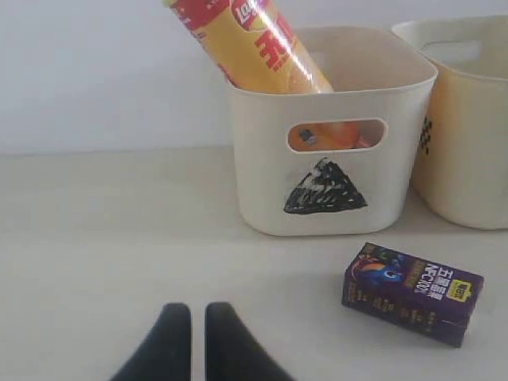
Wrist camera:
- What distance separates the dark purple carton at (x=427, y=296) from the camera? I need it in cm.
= 35.5
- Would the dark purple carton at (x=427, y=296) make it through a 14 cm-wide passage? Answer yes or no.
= Yes
